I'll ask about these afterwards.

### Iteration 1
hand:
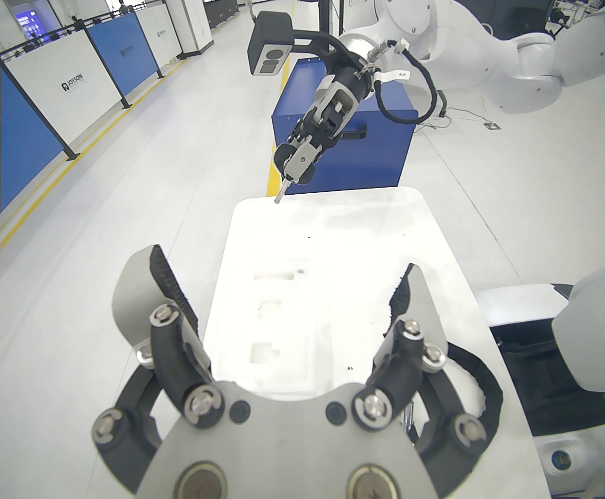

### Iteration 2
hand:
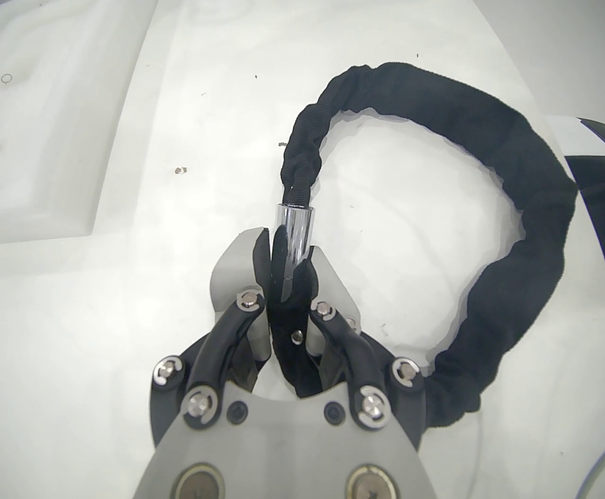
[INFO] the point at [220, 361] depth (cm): 7
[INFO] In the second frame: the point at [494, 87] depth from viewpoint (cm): 17
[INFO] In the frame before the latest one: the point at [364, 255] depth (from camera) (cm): 58
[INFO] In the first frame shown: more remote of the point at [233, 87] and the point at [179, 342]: point at [233, 87]
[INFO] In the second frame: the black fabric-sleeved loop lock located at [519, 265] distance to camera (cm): 12
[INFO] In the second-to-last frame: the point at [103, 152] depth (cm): 252
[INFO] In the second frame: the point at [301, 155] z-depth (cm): 14
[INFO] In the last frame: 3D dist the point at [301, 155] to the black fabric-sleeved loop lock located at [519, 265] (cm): 14
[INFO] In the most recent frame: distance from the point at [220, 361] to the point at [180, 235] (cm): 11
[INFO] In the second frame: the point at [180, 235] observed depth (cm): 15
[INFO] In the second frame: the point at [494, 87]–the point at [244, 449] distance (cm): 28
